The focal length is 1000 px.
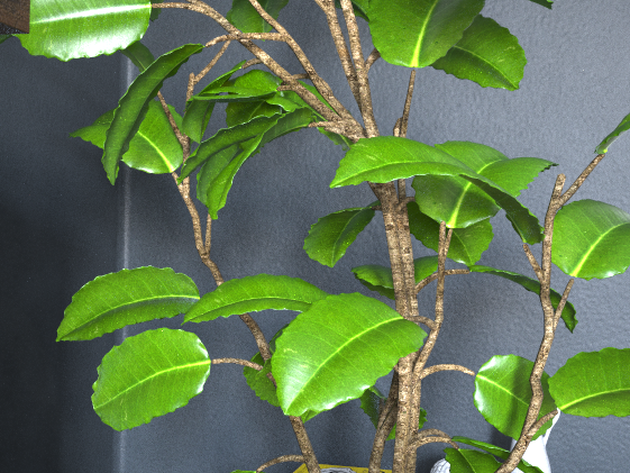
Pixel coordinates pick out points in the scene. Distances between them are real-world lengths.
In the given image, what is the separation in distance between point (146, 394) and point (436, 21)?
56cm

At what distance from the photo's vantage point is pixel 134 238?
238 centimetres

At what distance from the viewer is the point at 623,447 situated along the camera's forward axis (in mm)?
2145

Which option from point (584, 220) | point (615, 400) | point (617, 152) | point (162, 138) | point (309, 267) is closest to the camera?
point (615, 400)

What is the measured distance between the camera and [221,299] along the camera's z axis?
122 centimetres

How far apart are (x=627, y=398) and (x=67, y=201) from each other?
1.38m

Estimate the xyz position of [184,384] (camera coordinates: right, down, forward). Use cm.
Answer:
(-16, 19, 126)

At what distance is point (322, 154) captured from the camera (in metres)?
2.29

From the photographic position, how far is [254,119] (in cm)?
114

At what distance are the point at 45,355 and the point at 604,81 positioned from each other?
132 centimetres

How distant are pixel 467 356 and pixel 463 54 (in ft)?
3.31

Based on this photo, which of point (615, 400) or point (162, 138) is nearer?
point (615, 400)

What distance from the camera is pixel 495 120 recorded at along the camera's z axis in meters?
2.20

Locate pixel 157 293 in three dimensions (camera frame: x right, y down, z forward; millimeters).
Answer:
(-227, 82, 1437)

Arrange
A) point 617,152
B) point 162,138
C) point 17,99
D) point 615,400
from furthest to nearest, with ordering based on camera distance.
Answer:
point 617,152, point 17,99, point 162,138, point 615,400

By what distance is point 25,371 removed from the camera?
6.39 feet

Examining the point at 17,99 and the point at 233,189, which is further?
the point at 233,189

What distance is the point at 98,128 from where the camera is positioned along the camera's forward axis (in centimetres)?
149

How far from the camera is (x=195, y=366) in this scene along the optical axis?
1.26m

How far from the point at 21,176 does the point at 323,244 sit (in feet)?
2.59

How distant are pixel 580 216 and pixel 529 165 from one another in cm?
10

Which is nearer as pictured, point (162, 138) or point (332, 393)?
point (332, 393)

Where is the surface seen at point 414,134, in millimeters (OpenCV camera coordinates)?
(225, -230, 2239)
